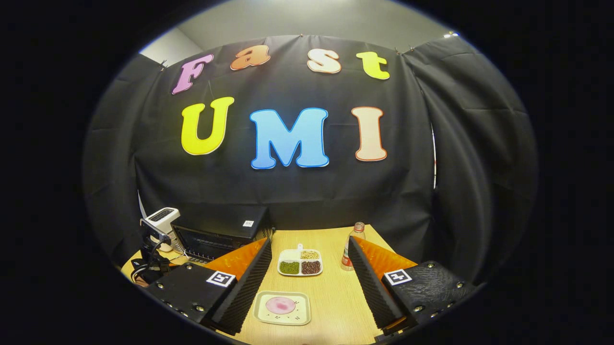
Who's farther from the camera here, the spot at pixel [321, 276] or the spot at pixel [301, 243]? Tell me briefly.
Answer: The spot at pixel [301, 243], by depth.
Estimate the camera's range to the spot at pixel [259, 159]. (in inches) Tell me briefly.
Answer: About 25.1 inches from the camera.
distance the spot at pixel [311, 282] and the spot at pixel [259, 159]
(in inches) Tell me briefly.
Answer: Looks like 22.5 inches.
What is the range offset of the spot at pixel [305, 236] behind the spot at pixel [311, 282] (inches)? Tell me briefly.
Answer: Looks like 11.4 inches.
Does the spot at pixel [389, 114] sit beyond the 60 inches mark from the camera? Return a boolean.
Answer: false
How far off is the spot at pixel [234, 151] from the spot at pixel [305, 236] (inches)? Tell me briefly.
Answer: It's about 21.2 inches.
